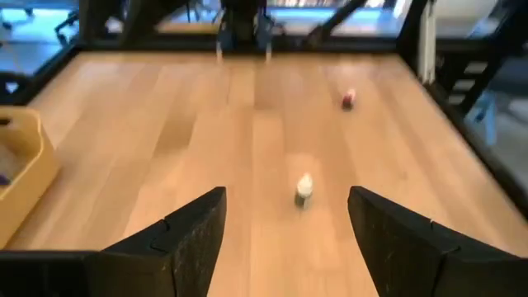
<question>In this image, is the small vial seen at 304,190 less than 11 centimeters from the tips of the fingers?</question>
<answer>No</answer>
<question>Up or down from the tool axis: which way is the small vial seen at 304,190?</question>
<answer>Down</answer>
